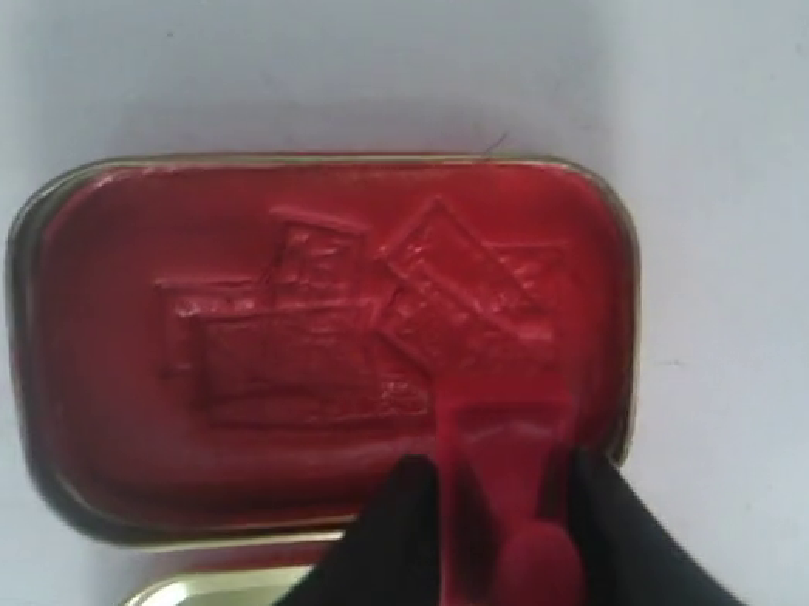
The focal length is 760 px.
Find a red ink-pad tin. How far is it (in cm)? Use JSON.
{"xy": [238, 326], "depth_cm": 18.0}
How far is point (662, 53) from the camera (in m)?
0.184
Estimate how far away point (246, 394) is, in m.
0.181
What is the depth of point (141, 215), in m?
0.173
